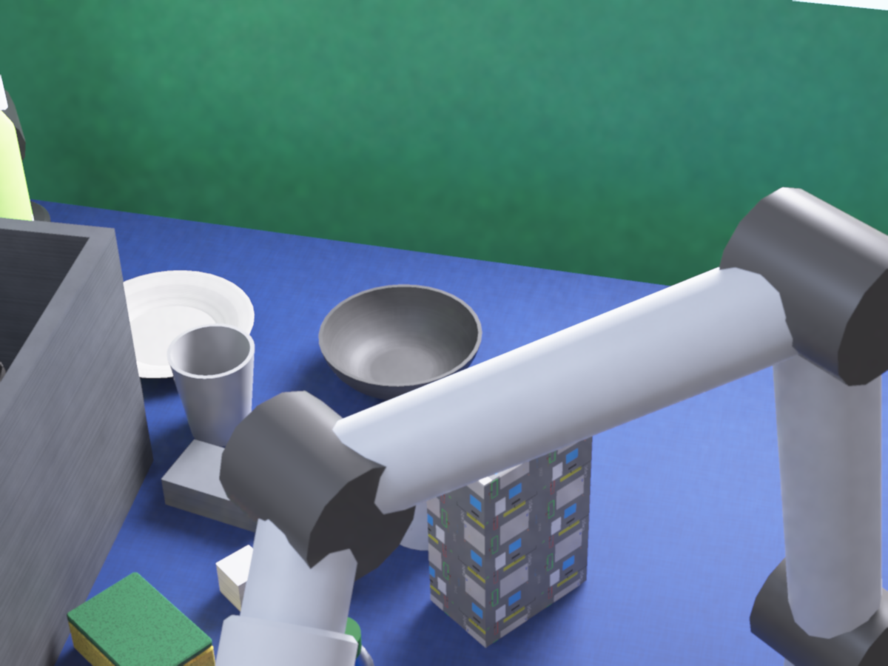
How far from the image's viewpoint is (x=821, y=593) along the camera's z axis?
961mm

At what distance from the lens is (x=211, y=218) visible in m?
1.721

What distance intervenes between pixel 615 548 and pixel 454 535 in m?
0.161

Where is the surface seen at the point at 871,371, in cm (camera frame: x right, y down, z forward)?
(20.0, 1.8, 81.3)

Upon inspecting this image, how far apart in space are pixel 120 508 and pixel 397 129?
1.591ft

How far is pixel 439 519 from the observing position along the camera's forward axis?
3.829ft

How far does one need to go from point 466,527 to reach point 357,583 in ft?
0.458

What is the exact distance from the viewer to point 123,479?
1289 millimetres

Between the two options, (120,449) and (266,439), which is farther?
(120,449)

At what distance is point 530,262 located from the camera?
165.3 centimetres

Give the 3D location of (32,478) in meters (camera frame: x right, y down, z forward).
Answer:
(-0.265, 0.094, 1.120)

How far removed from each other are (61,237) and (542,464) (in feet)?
1.228

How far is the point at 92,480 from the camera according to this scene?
1225 millimetres

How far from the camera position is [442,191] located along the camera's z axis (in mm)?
1629

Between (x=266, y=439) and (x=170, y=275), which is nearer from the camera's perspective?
(x=266, y=439)

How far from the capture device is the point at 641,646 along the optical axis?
119.3cm

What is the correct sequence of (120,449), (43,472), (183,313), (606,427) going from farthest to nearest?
(183,313), (120,449), (43,472), (606,427)
